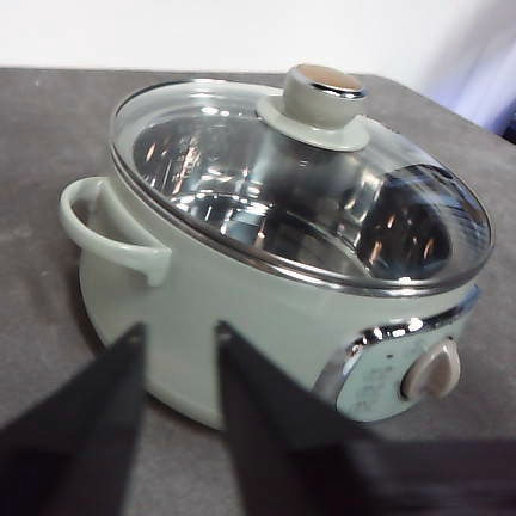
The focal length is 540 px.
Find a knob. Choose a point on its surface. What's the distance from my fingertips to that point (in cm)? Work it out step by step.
Where the fingertips would meet: at (180, 339), depth ≈ 13.3 cm
Knob: at (432, 373), depth ≈ 28.4 cm
Forward = object depth - fingertip depth = 28.4 - 13.3 = 15.1 cm
Right of the fingertips ≈ 13.1 cm
Down from the fingertips ≈ 4.8 cm
Straight-line distance = sqrt(forward^2 + right^2 + down^2) = sqrt(15.1^2 + 13.1^2 + 4.8^2) = 20.6 cm
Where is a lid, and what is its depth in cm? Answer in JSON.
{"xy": [395, 217], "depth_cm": 39.3}
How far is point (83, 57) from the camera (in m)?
0.78
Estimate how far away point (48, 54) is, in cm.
74.8
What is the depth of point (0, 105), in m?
0.63
